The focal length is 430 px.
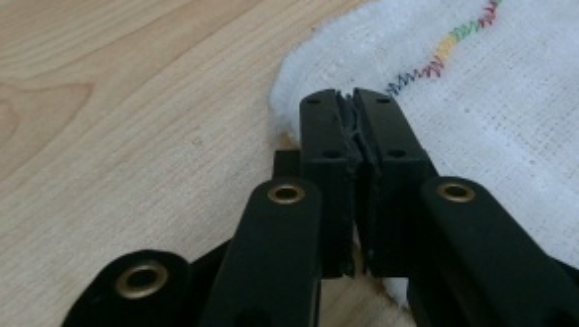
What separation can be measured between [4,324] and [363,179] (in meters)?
0.08

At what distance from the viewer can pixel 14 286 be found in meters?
0.10

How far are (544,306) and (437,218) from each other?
0.065 ft

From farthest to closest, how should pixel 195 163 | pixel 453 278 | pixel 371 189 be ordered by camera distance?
1. pixel 195 163
2. pixel 371 189
3. pixel 453 278

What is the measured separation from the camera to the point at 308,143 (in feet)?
0.28

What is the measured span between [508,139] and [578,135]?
0.072 feet

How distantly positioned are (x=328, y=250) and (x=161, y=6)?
0.316 feet

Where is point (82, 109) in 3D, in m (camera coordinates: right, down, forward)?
(-0.056, -0.015, 0.120)

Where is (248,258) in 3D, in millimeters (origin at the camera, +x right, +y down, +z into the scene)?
(-6, 13, 62)

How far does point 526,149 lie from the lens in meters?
0.12

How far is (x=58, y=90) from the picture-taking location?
12.3cm

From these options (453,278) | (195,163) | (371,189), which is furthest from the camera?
(195,163)

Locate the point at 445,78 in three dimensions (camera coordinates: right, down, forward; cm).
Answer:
(4.8, -2.6, 12.7)

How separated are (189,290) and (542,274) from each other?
1.89 inches

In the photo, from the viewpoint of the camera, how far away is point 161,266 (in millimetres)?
66

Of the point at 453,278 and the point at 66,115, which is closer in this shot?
the point at 453,278

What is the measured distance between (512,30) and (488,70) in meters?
0.02

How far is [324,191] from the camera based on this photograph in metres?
0.08

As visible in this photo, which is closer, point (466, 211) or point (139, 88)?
point (466, 211)

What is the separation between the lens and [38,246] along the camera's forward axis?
0.11 m

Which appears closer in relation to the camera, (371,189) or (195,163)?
(371,189)

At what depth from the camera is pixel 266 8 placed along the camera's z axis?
0.14 meters

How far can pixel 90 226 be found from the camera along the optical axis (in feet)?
0.35
